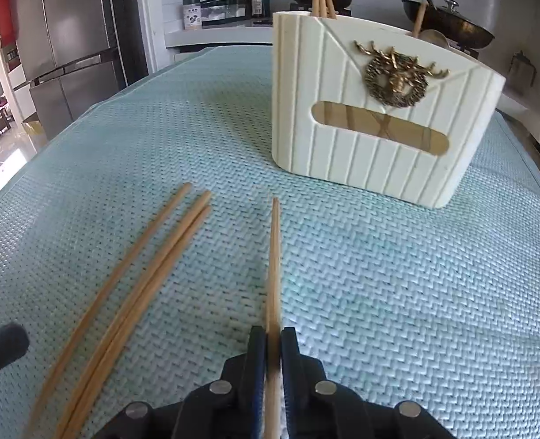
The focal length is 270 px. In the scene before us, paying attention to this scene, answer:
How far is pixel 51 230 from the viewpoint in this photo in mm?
181

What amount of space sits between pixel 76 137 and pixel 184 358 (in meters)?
0.353

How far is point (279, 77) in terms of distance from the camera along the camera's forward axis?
167 millimetres

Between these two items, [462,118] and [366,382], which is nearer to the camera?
[366,382]

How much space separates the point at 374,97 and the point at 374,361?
152 millimetres

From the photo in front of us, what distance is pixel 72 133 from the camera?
1.031 feet

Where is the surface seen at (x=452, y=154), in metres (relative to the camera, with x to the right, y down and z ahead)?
(0.125, -0.051, 0.155)

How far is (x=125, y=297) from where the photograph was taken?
14.0 cm

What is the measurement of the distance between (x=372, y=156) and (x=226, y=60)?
47.3 cm

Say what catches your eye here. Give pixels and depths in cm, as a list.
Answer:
- cream utensil holder (382, 133): 16.6 cm

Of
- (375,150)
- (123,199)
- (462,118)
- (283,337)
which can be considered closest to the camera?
(283,337)

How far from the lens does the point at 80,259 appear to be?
0.525ft

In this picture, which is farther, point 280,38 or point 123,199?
point 123,199

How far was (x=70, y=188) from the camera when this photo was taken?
0.219m

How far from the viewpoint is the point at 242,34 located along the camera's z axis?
2.004 ft

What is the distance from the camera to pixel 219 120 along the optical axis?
29.0 cm

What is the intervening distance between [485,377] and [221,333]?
0.159 m

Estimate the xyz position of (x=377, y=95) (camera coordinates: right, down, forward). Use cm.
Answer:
(6.5, -7.9, 14.7)
